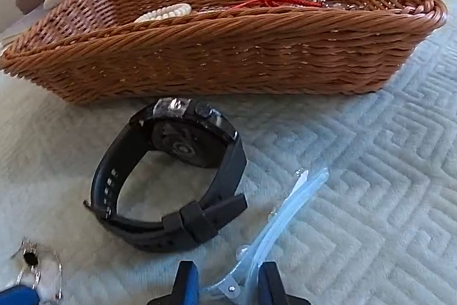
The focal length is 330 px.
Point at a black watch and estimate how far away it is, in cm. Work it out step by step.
Location: (188, 129)
Edge pixels: (129, 243), (223, 116)
Size in pixels = √((223 − 129)² + (243 − 116)²) = 158 px
Real size ≈ 6.5 cm
Depth = focal length × real size ÷ size in pixels = 330 × 6.5 ÷ 158 = 13.6 cm
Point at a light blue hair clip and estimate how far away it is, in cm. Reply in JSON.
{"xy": [238, 284], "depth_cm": 12.5}
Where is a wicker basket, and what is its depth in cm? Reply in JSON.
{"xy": [87, 52], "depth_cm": 15.5}
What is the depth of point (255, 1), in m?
0.198
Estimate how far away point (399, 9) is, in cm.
12.3
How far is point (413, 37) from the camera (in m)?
0.129
